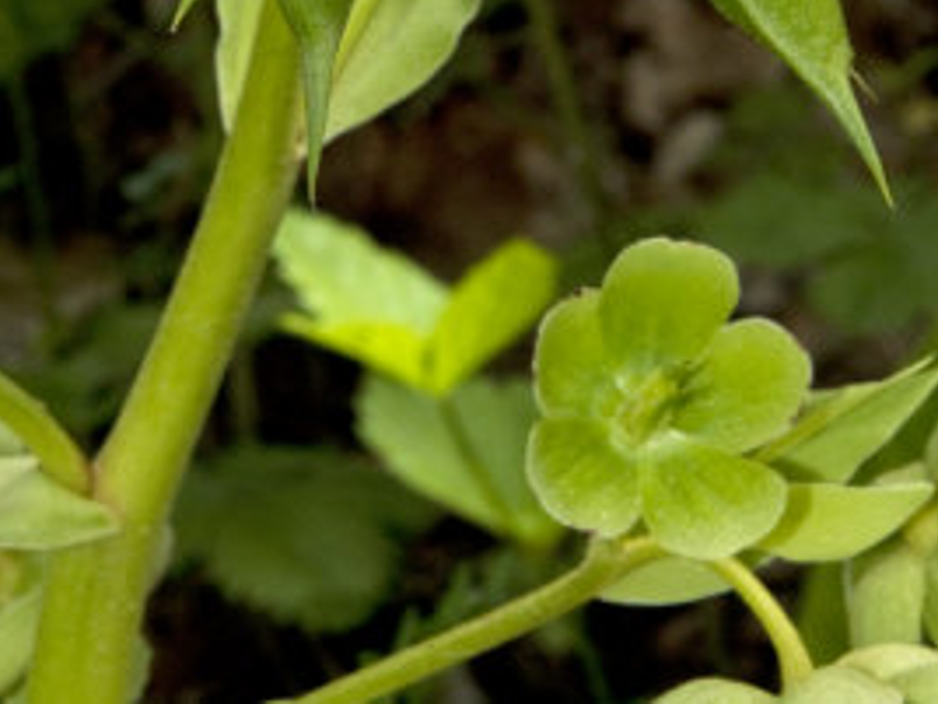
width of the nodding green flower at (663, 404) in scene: 0.019 metres.
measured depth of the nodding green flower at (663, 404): 0.231 metres.
